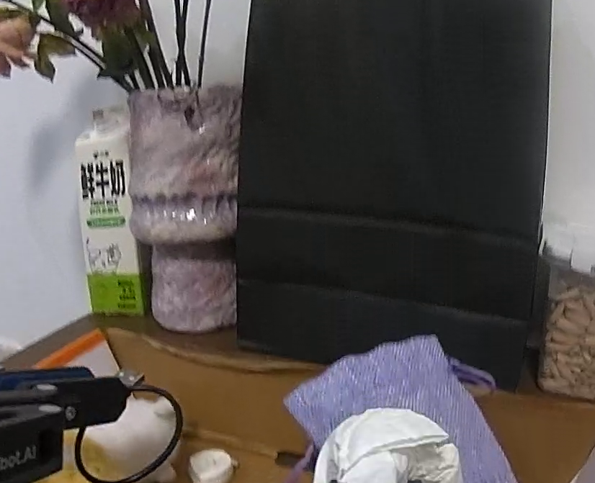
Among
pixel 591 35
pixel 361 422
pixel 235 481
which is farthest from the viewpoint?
pixel 591 35

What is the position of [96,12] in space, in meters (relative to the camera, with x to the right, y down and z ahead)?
(-0.171, -0.199, 0.401)

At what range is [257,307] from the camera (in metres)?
0.478

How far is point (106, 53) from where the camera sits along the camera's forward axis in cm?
49.2

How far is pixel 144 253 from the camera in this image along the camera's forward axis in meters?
0.583

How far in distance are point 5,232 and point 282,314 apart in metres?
0.627

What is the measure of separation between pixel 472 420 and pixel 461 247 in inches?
6.95

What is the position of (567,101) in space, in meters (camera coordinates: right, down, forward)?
(0.235, -0.139, 0.431)

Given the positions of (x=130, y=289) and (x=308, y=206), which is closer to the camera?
(x=308, y=206)

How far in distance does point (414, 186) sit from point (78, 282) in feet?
1.854

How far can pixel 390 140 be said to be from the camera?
1.326 ft

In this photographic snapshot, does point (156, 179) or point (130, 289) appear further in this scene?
point (130, 289)

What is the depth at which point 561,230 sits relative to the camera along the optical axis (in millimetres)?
416

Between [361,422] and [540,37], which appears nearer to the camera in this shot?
[361,422]

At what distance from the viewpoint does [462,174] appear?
0.379m

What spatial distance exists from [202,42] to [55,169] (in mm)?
371

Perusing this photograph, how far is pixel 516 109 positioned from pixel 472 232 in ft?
0.322

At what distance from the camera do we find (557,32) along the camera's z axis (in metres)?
0.423

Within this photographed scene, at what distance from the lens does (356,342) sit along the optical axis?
0.439m

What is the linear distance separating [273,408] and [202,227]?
226 millimetres

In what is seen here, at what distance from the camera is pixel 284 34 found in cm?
43.0

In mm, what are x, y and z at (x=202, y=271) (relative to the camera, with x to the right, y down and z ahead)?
(-93, 27, 521)

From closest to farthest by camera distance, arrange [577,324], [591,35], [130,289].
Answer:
[577,324] < [591,35] < [130,289]
